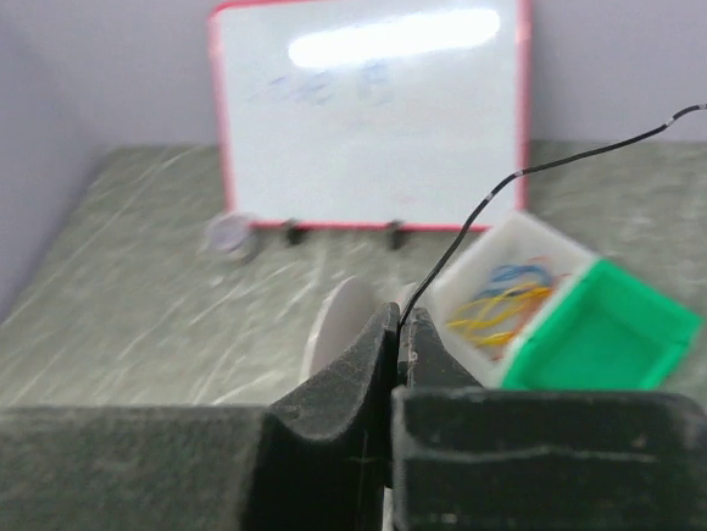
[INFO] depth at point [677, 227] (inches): 24.5
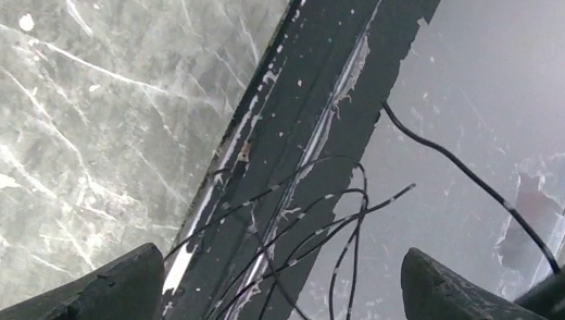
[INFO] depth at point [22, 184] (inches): 10.7
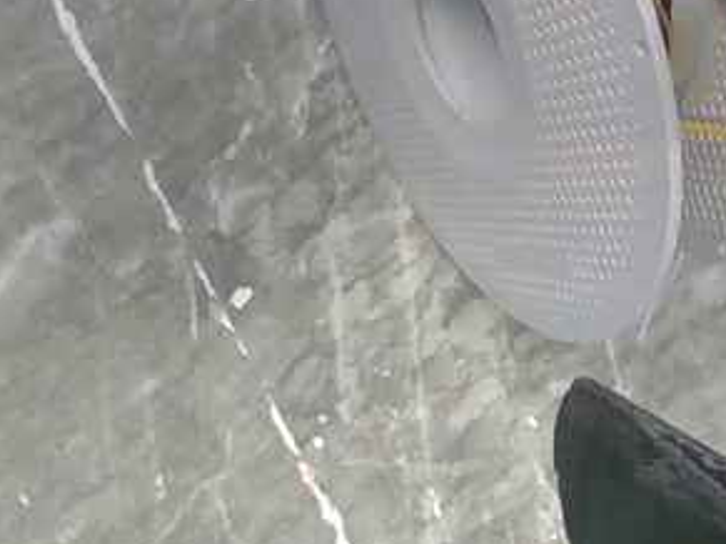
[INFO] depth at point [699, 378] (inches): 16.8
